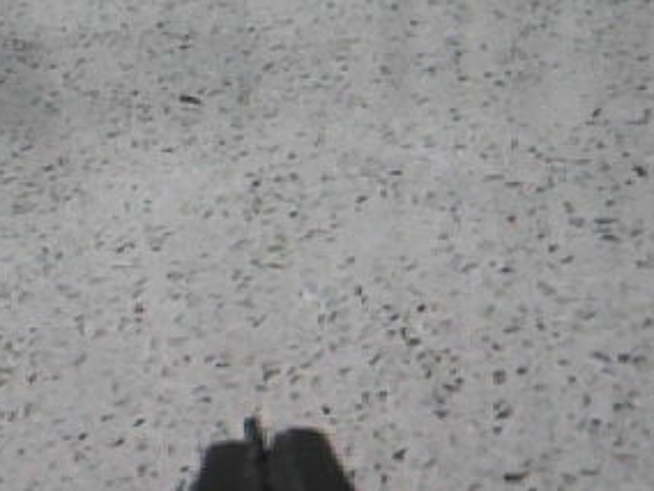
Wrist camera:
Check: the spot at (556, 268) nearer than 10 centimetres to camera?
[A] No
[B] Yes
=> A
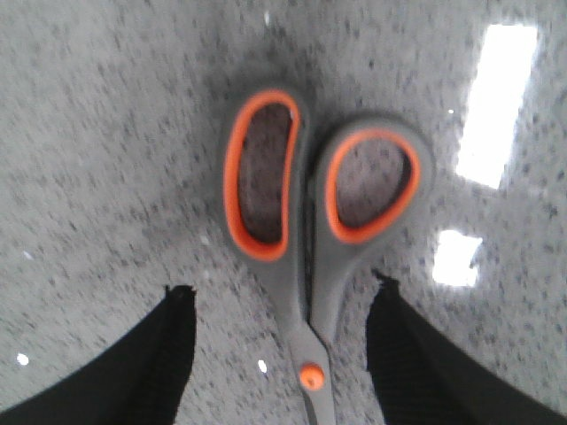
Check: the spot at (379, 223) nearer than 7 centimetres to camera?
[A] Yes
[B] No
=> B
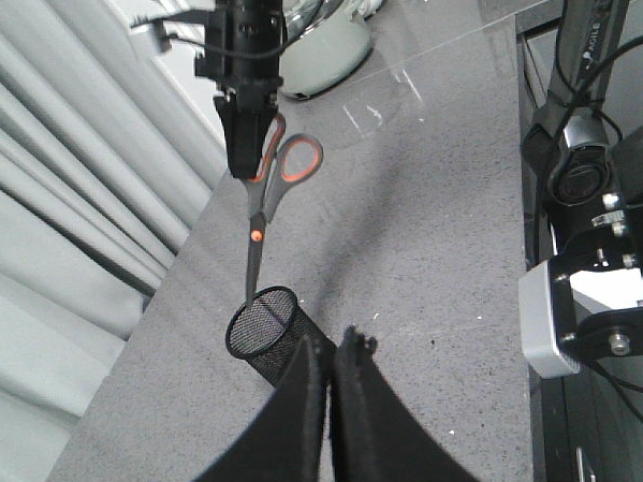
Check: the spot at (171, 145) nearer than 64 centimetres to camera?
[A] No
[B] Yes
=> A
